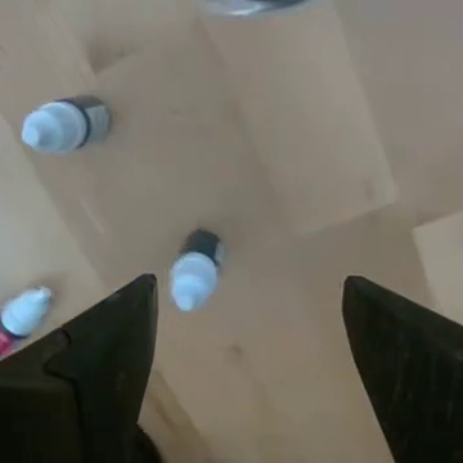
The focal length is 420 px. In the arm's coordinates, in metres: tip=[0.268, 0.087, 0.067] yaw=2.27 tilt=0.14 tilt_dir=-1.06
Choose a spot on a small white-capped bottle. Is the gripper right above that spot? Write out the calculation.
Small white-capped bottle: at (196, 270)
Where the gripper would land: (264, 215)
Error right in the picture ≈ -0.025 m
Error up in the picture ≈ -0.012 m
Picture right, in the arm's axes = (cos(yaw), sin(yaw)) = (cos(2.27), sin(2.27)) = (-0.644, 0.765)
Picture up, in the arm's axes = (-sin(yaw), cos(yaw)) = (-0.765, -0.644)
Move = error right × picture right + error up × picture up = -0.025 × (-0.644, 0.765) + (-0.012) × (-0.765, -0.644) = (0.025, -0.011) m
Goal = tip + move = (0.268, 0.087) + (0.025, -0.011) = (0.293, 0.076) m
Length of the move = √(0.025² + (-0.011)²) = 0.027 m
Lined up (within 0.02 m)? 0.027 ≥ 0.02, so no
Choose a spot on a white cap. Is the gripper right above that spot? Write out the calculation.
White cap: at (25, 309)
Where the gripper would land: (264, 215)
Error right in the picture ≈ -0.110 m
Error up in the picture ≈ -0.046 m
Picture right, in the arm's axes = (cos(yaw), sin(yaw)) = (cos(2.27), sin(2.27)) = (-0.644, 0.765)
Picture up, in the arm's axes = (-sin(yaw), cos(yaw)) = (-0.765, -0.644)
Move = error right × picture right + error up × picture up = -0.110 × (-0.644, 0.765) + (-0.046) × (-0.765, -0.644) = (0.106, -0.055) m
Goal = tip + move = (0.268, 0.087) + (0.106, -0.055) = (0.374, 0.032) m
Length of the move = √(0.106² + (-0.055)²) = 0.119 m
Lined up (within 0.02 m)? 0.119 ≥ 0.02, so no
